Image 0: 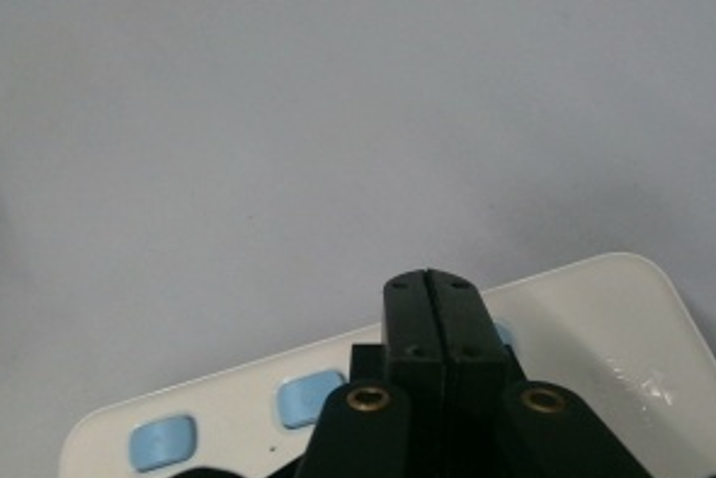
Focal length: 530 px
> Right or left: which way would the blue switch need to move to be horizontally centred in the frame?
Right
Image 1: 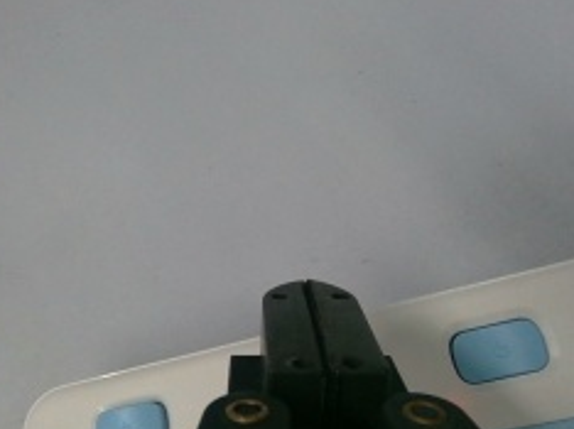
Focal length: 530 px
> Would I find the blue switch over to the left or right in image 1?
Right
